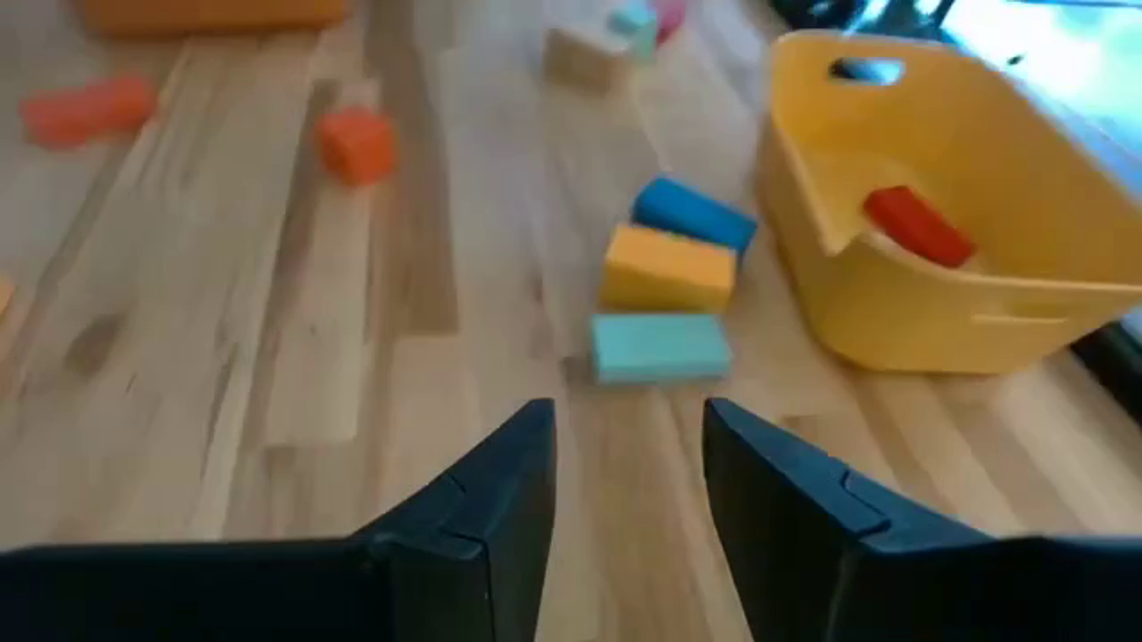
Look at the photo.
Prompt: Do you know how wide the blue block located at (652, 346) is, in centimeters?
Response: 3.2 cm.

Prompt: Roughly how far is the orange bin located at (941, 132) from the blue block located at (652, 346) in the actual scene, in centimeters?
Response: 26.3 cm.

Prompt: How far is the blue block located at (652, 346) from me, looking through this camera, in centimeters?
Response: 26.0 cm.

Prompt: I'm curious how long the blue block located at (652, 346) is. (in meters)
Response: 0.061 m.

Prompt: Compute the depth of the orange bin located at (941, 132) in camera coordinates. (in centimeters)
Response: 37.0 cm.

